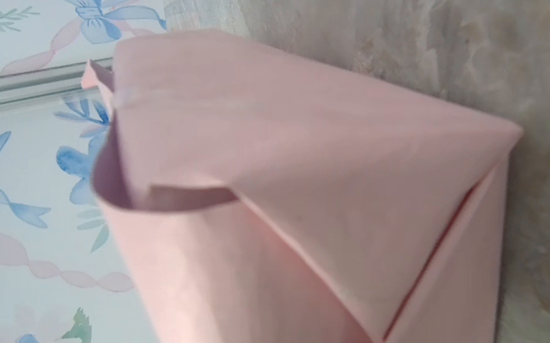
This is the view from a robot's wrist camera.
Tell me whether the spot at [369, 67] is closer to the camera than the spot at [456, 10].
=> No.
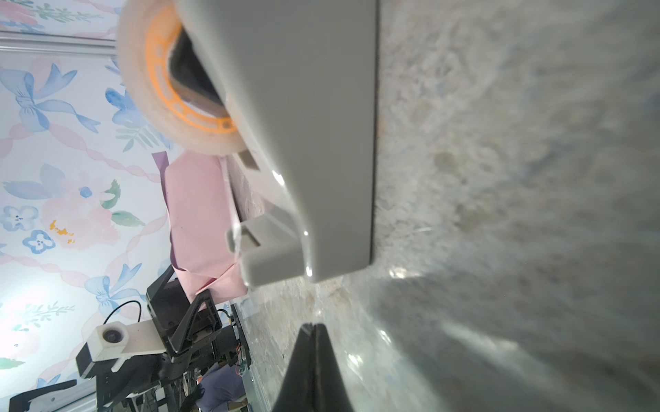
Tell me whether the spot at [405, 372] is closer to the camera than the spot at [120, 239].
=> Yes.
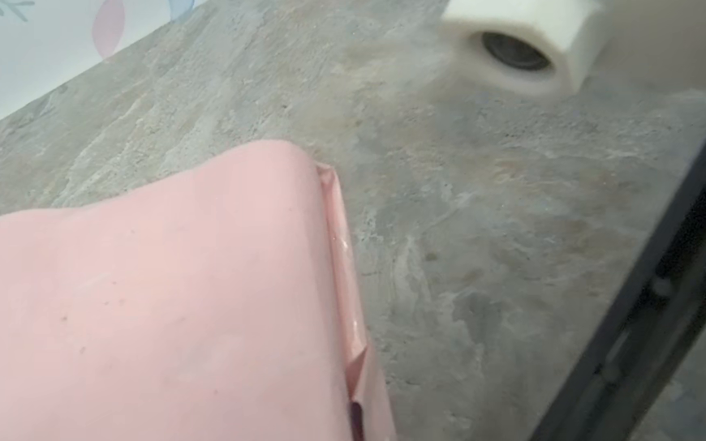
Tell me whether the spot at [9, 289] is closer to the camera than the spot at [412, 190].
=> Yes.
